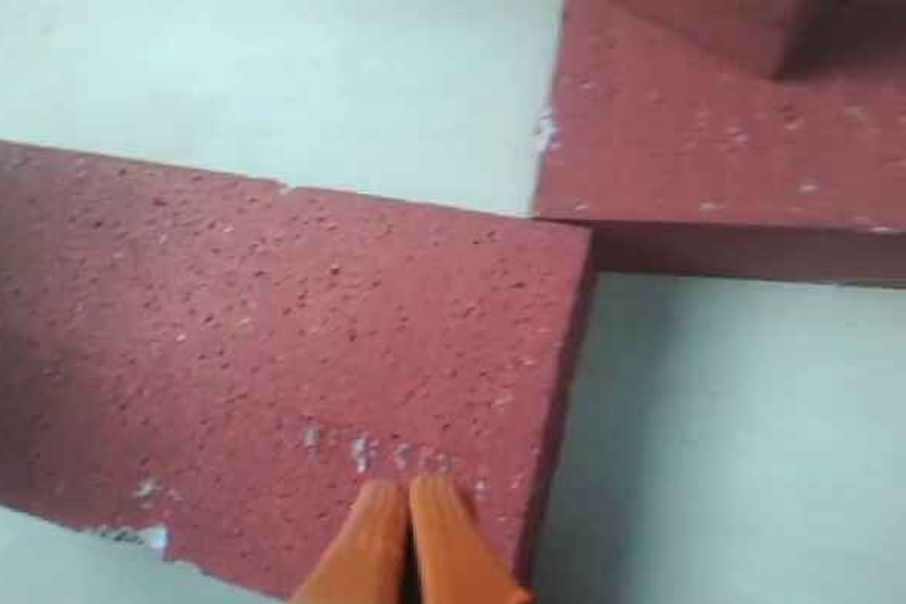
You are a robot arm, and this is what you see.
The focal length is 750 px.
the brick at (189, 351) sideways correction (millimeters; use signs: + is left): 65
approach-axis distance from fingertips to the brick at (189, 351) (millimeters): 106
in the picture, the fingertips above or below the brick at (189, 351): below
